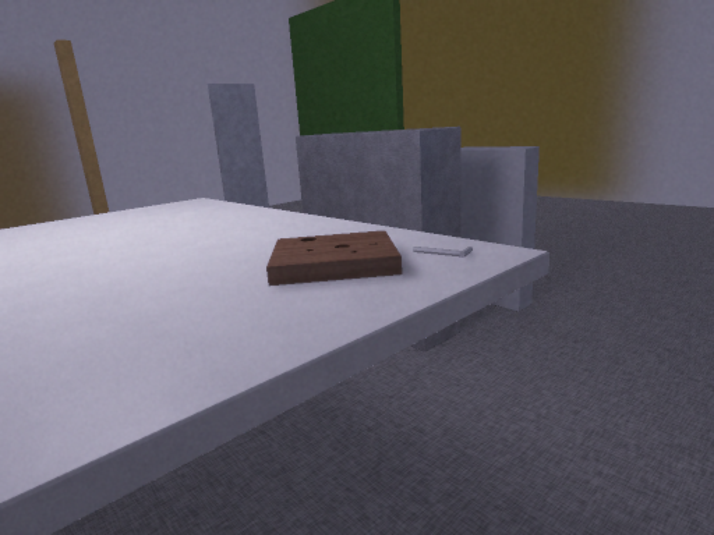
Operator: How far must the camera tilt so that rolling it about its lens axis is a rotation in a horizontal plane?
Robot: about 73°
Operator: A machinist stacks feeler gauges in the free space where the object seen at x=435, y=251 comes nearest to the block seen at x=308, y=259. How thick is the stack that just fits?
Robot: about 28 millimeters
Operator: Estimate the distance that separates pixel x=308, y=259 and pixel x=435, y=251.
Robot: about 165 millimeters
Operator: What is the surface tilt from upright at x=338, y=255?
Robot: about 88°
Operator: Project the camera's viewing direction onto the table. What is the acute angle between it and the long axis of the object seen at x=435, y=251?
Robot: about 56°
